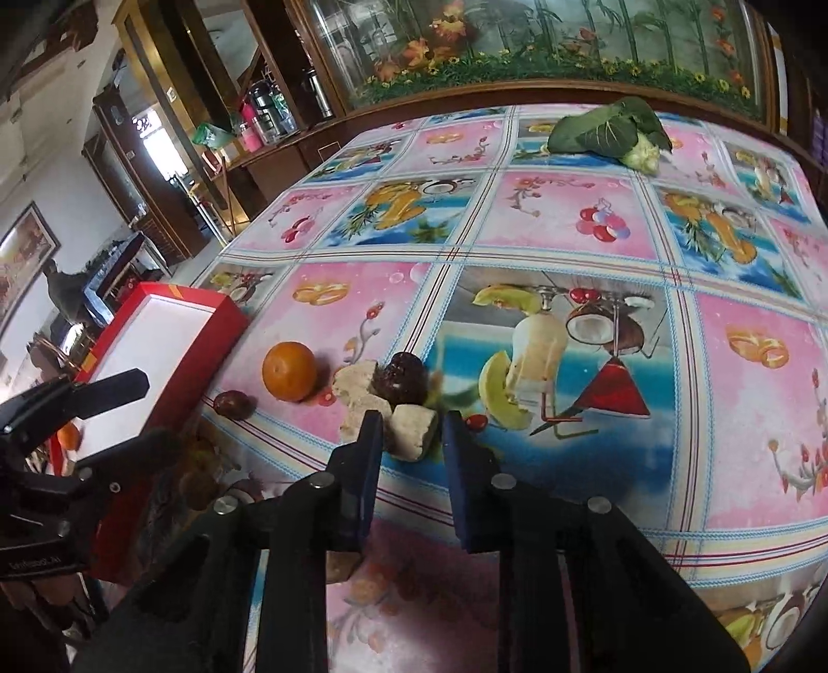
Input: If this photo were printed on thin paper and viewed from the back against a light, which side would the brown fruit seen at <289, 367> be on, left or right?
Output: right
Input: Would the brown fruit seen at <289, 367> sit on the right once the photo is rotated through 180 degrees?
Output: yes
